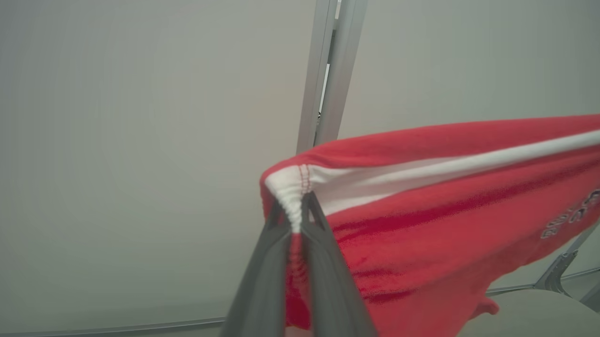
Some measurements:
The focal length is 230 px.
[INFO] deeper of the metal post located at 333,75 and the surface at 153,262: the surface at 153,262
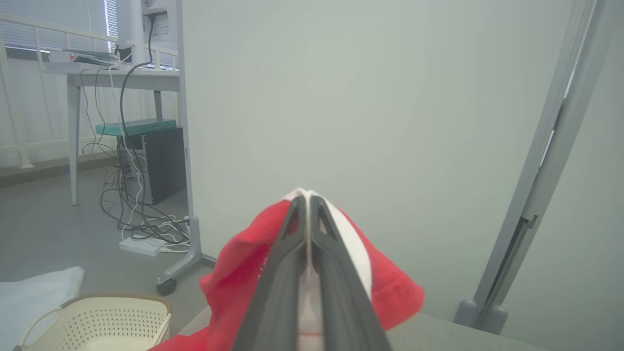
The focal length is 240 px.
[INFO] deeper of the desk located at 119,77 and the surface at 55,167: the surface at 55,167
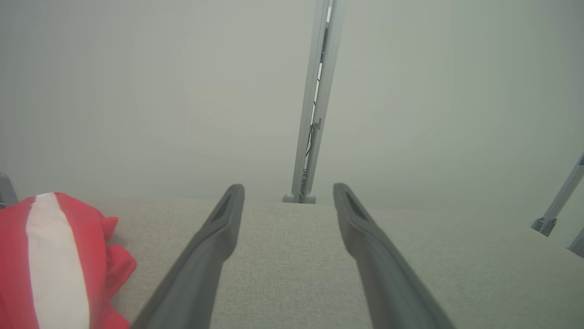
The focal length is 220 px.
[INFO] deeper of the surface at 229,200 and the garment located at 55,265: the garment located at 55,265
